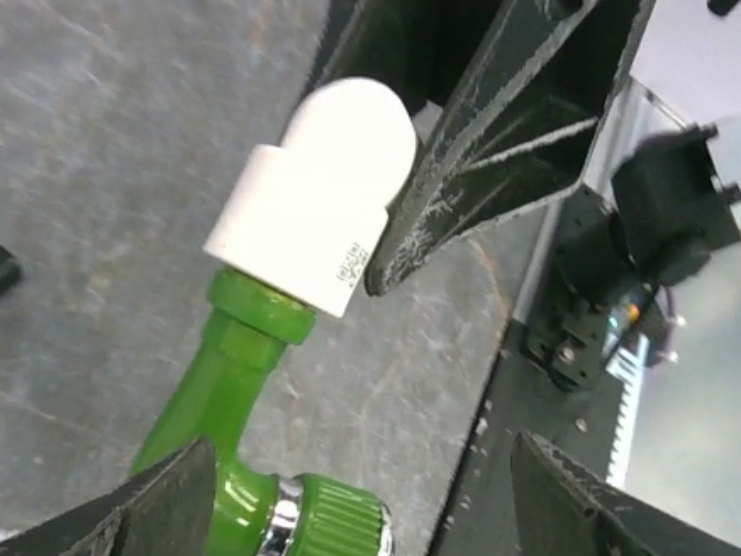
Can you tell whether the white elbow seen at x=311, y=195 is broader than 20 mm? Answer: Yes
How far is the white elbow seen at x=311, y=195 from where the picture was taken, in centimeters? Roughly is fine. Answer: I'd estimate 15 cm.
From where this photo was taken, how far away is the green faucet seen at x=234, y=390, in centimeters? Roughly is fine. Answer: The depth is 16 cm.
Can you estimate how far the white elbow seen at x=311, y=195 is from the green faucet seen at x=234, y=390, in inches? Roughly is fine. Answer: roughly 2 in
